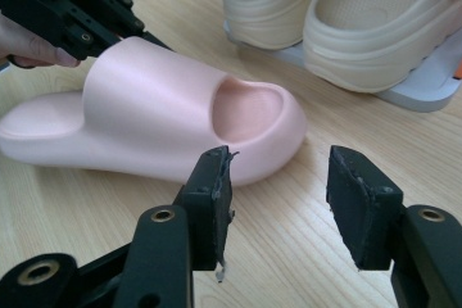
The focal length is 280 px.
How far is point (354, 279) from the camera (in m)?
0.167
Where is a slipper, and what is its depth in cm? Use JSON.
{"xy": [161, 108], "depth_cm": 17.8}
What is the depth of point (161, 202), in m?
0.227
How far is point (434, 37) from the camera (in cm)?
20.2
